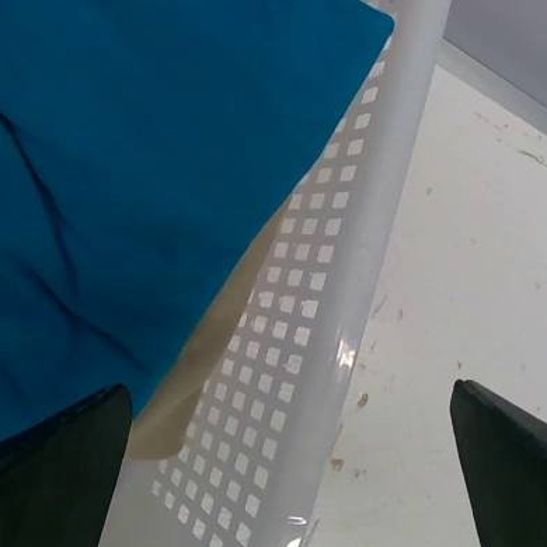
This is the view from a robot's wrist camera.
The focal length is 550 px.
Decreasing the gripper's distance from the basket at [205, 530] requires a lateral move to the left.
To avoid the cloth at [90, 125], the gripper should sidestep right.
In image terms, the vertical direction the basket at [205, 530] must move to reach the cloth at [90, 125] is up.
